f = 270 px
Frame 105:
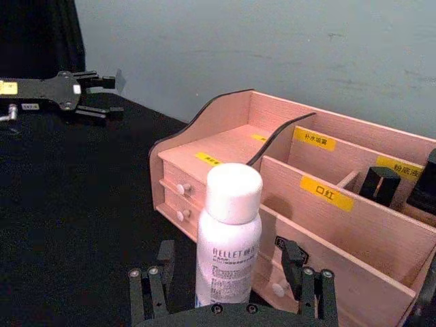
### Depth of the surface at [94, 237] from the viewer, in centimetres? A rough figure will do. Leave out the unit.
31

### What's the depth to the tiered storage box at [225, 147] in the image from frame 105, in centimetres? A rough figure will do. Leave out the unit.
35

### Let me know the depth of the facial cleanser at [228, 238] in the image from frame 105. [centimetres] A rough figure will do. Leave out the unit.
16

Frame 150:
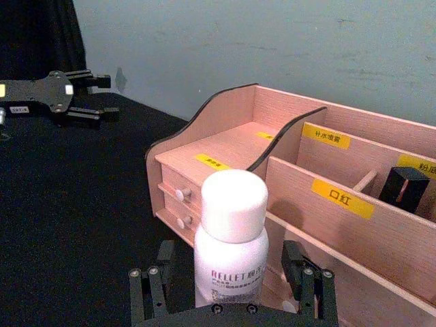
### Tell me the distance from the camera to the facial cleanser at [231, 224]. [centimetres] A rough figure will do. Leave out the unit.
13

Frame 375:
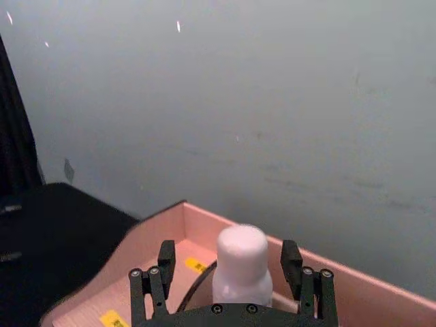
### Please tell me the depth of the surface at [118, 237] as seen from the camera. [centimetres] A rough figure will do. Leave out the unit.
52

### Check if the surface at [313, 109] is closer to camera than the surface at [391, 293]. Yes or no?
No

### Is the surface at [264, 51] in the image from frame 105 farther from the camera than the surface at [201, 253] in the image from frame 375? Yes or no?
Yes

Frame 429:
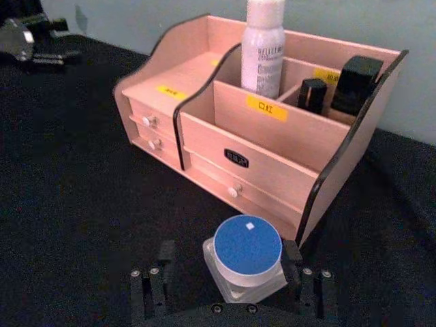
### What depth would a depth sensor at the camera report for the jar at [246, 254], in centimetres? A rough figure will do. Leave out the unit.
20

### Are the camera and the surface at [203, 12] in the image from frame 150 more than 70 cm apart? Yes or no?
No

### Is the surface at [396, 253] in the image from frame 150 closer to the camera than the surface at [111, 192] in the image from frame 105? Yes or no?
Yes

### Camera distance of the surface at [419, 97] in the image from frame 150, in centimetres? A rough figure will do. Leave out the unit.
32

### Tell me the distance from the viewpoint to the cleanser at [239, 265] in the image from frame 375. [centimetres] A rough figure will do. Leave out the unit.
17

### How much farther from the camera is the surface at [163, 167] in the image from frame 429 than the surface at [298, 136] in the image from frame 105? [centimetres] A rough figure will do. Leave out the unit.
5

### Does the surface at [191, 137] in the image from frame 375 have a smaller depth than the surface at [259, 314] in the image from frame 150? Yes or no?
No

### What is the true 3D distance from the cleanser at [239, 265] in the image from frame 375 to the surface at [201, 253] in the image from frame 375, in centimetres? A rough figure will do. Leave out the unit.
18

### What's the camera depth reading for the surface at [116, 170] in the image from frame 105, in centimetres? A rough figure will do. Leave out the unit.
45

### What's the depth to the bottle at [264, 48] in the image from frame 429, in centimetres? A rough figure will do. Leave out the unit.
26

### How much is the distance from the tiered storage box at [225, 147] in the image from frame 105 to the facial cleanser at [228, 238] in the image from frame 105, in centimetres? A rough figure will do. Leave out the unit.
20

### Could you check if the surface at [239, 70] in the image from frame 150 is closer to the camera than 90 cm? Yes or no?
Yes

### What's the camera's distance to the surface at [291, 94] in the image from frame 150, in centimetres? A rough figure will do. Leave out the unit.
35

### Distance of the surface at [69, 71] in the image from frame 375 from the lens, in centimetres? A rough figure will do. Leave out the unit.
60

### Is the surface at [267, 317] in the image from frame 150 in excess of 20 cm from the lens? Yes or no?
No

